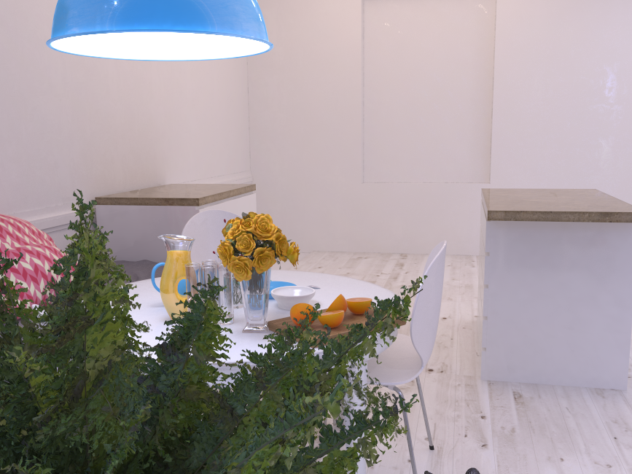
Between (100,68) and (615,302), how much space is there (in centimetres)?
311

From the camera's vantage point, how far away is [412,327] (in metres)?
1.92

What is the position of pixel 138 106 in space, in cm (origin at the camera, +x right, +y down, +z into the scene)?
(-120, -88, 436)

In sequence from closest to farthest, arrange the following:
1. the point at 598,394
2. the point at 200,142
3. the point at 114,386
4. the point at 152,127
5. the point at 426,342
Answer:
the point at 114,386
the point at 426,342
the point at 598,394
the point at 152,127
the point at 200,142

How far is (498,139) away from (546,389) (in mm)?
3544

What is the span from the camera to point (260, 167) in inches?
262

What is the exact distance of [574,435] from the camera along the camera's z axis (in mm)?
2551

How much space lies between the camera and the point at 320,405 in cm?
28

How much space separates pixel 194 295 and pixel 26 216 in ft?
10.1

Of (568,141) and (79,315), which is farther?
(568,141)

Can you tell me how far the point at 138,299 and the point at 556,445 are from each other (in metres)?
1.66

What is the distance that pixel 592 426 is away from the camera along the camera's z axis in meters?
2.63

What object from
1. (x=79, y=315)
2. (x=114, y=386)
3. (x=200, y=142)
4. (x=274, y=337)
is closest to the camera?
(x=79, y=315)

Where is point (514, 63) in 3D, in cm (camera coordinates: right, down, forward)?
(181, -158, 597)

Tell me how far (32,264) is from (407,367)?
5.10ft

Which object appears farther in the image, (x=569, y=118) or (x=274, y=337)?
(x=569, y=118)

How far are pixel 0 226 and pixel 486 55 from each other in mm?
4832

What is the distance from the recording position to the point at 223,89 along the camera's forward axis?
5.89 metres

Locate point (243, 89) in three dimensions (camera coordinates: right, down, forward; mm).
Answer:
(-716, -1462, 6434)

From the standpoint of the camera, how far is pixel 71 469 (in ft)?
1.34

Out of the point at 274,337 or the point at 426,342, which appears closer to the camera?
the point at 274,337

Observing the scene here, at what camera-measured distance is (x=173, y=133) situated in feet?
16.1

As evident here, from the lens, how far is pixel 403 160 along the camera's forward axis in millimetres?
6460
